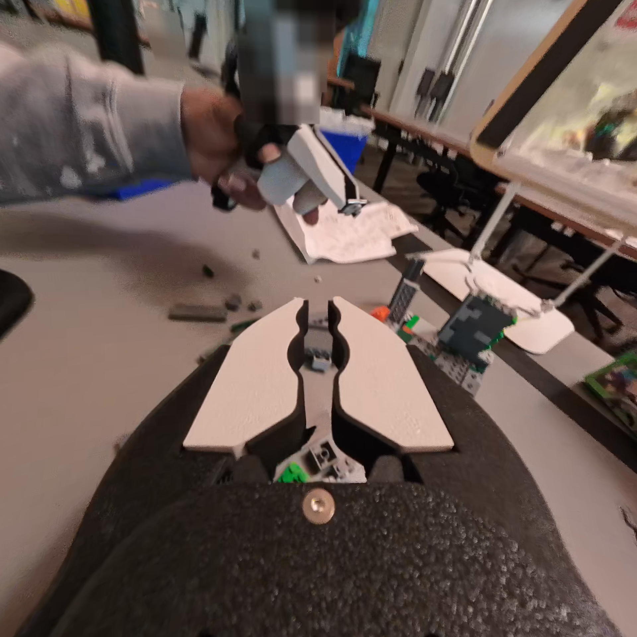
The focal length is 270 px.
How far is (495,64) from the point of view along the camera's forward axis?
11.952 ft

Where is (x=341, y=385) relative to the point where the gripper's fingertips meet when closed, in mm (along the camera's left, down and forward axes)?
(-7, 28, -64)

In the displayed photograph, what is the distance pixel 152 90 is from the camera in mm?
221

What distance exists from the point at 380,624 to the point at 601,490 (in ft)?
1.04

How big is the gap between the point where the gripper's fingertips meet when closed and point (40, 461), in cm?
19.2

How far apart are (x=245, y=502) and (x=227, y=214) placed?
17.69 inches

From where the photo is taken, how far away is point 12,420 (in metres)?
0.17

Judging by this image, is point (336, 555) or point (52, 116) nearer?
point (336, 555)

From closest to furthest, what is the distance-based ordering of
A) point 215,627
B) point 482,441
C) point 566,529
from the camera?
point 215,627 → point 482,441 → point 566,529

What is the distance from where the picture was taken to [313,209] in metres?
0.24

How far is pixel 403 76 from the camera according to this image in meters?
4.14

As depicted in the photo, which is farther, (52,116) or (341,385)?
(52,116)

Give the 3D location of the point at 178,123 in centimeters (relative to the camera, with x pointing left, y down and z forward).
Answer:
(11.7, -16.2, 22.3)

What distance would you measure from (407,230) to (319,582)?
556mm

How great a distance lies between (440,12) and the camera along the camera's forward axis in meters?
3.70

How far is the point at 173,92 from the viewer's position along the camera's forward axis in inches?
8.66

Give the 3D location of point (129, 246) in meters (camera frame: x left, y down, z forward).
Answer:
(0.226, -0.086, 0.319)

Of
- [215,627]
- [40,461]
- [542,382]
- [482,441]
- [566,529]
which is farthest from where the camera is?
[542,382]

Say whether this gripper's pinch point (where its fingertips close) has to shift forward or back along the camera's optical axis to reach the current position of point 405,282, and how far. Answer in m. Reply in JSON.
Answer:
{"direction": "forward", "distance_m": 0.113}

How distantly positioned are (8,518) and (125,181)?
10.51 inches

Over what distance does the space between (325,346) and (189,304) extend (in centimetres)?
14.6

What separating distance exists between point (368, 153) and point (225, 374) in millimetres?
5370

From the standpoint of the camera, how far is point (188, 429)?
67 millimetres

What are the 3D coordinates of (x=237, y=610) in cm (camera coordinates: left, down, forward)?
(1.2, 4.2, 3.8)

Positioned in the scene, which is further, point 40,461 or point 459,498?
point 40,461

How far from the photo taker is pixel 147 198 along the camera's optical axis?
407 mm

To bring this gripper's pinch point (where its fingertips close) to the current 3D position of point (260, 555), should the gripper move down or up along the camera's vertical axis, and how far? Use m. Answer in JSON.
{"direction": "down", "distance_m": 0.047}
